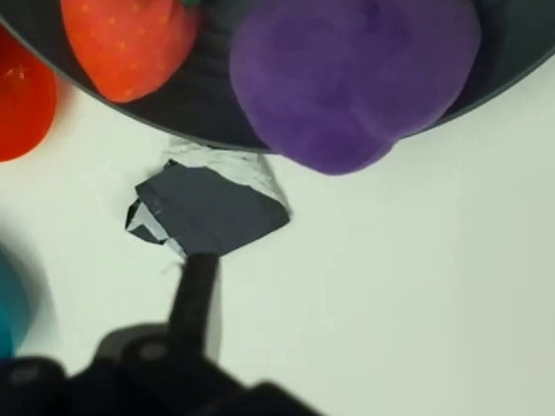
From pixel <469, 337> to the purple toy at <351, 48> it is 19 cm.
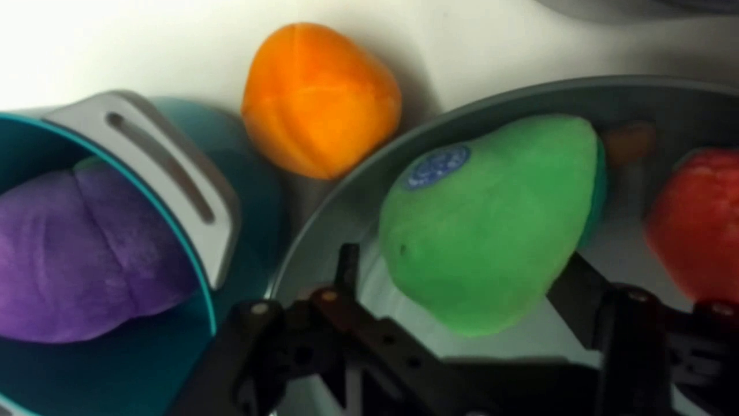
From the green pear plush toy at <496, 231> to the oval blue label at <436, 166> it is 3 cm.
